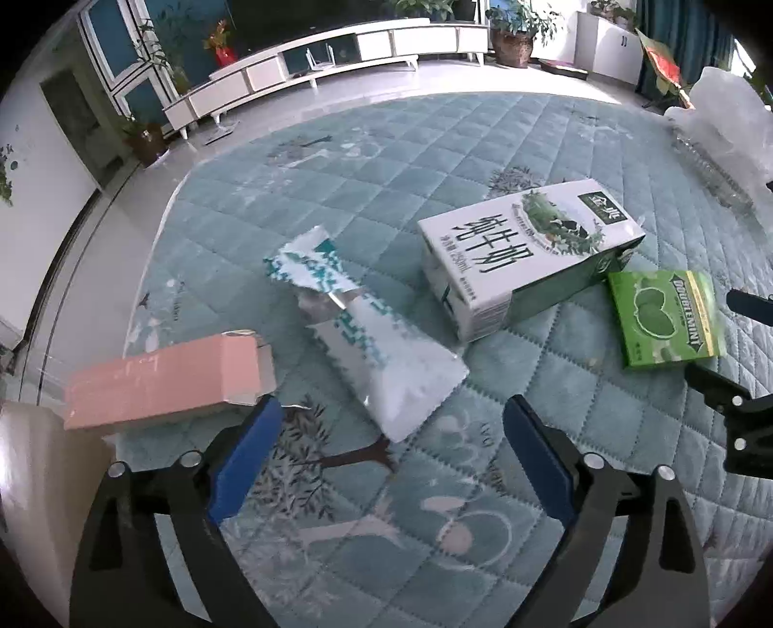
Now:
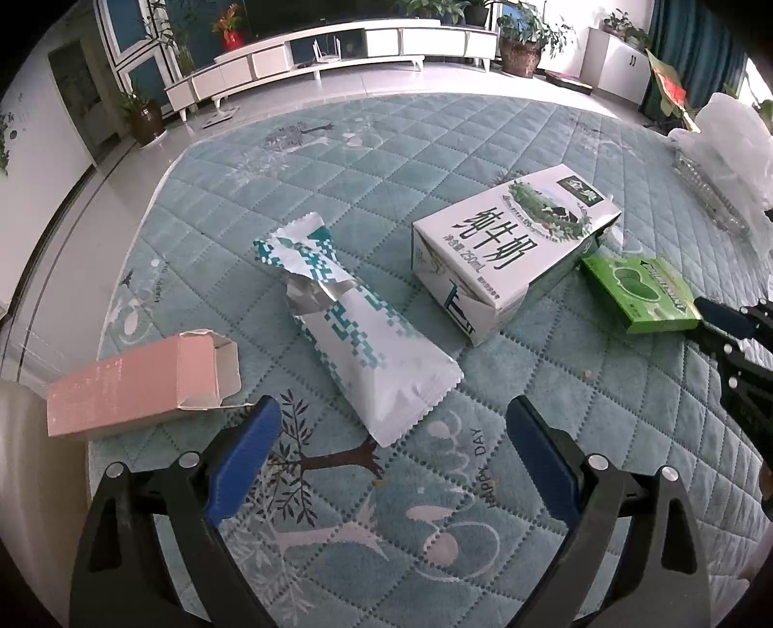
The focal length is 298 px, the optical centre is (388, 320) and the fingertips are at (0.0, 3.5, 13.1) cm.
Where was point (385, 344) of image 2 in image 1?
[391, 347]
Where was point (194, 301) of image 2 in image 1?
[211, 317]
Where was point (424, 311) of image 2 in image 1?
[429, 313]
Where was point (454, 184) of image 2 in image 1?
[453, 186]
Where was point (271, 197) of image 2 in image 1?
[278, 213]
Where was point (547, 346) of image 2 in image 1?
[550, 338]
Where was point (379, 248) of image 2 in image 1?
[383, 255]
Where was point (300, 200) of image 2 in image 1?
[305, 214]
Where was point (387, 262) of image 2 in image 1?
[391, 268]
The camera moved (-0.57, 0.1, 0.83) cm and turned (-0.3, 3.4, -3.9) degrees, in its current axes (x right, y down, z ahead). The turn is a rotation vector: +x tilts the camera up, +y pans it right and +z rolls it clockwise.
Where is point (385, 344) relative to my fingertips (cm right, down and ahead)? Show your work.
In image 1: (391, 347)
Lens distortion: small
Without the rotation = (391, 347) rotated by (0.3, -3.4, 3.9) degrees = (372, 345)
Shift in x = 372 - 385 = -13 px
Pixels from centre = 372 - 388 = -16 px
Depth = (focal length × move right - pixels from centre × move ahead) / shift = (298 × (-0.57) - (-16) × 0.83) / (-13) = (-169.86 - (-13.28)) / (-13) = -156.58 / (-13) = 12.0 cm
Right of the camera = (x - centre x) × depth / focal length = (385 - 388) × 12.0 / 298 = -0.1 cm
Down from the camera = (y - centre y) × depth / focal length = (344 - 320) × 12.0 / 298 = 1.0 cm
Offset = (right, down, depth) - fingertips = (-0.1, 1.0, 12.0) - (0.0, 3.5, 13.1) = (-0.1, -2.5, -1.1) cm
Between the fingers? no
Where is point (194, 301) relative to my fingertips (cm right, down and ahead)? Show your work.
In image 1: (211, 317)
Lens distortion: too large to triangulate
Depth by eye ≈ 16.3 cm
Right of the camera ≈ -12.6 cm
Down from the camera ≈ -1.3 cm
Offset = (right, down, depth) - fingertips = (-12.6, -1.3, 16.3) - (0.0, 3.5, 13.1) = (-12.6, -4.8, 3.2) cm
Between the fingers? no
